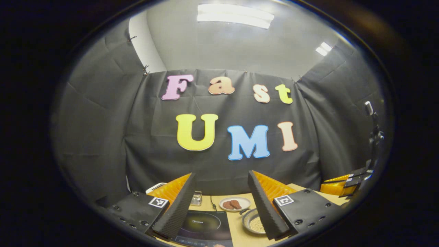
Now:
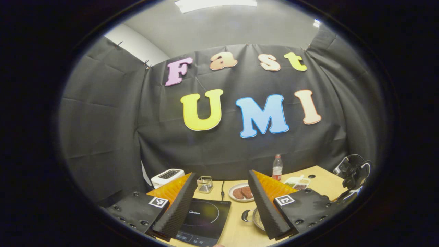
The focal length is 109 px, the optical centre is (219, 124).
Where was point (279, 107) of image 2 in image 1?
[263, 136]
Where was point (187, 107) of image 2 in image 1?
[182, 127]
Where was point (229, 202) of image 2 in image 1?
[222, 211]
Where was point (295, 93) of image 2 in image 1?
[278, 124]
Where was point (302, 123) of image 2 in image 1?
[281, 150]
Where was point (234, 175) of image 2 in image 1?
[221, 191]
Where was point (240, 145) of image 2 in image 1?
[227, 166]
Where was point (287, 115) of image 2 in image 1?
[269, 143]
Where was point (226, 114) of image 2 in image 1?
[217, 138]
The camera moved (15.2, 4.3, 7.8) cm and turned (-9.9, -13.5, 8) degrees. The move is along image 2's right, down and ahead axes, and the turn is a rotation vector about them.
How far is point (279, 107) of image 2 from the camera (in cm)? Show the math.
Same point in image 1: (263, 136)
Lens distortion: too large to triangulate
Depth ≈ 71.5 cm
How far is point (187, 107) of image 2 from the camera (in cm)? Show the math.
Same point in image 1: (182, 127)
Lens distortion: small
Corrected for the turn = (182, 127) rotated by (9.9, 13.5, -8) degrees = (208, 112)
Parallax in x = 208 - 187 = 21 px
Pixels from centre = 208 - 219 = -11 px
Depth = (focal length × move right - pixels from centre × move ahead) / parallax = (109 × 15.2 - (-11) × 7.8) / 21 = (1656.8 - (-85.8)) / 21 = 1742.6 / 21 = 83.0 cm
